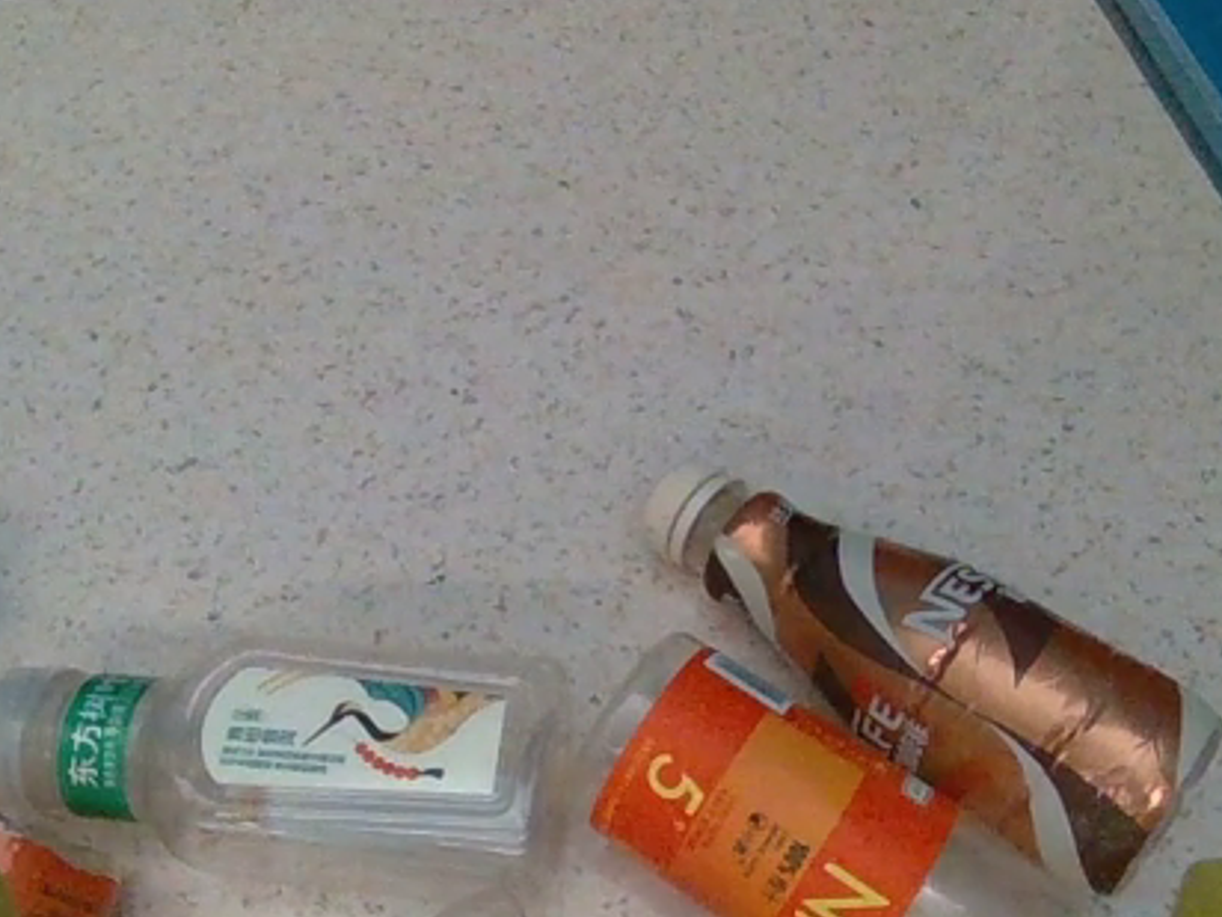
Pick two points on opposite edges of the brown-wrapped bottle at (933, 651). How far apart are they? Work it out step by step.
Actual size ≈ 15.8 cm
Endpoints: (682, 474), (1169, 818)
Size in pixels = √((1169 − 682)² + (818 − 474)²) = 596 px
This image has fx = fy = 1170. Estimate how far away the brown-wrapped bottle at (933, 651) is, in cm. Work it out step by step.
Distance = focal length × actual size / size in pixels = 1170 × 15.8 / 596 = 31.0 cm
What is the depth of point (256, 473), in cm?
40.2
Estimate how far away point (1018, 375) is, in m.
0.403
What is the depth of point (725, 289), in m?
0.430
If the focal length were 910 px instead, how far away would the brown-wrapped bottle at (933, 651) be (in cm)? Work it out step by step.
Distance = focal length × actual size / size in pixels = 910 × 15.8 / 596 = 24.1 cm
